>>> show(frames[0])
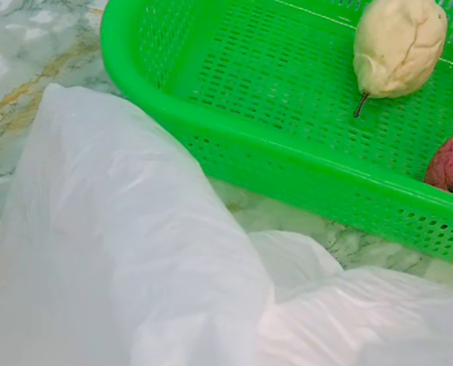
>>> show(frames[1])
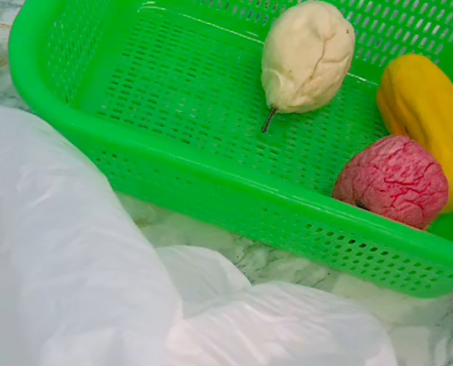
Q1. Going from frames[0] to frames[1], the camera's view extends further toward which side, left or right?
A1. Right.

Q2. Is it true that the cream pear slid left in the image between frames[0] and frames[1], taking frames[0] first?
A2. Yes.

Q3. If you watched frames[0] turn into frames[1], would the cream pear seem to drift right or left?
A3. Left.

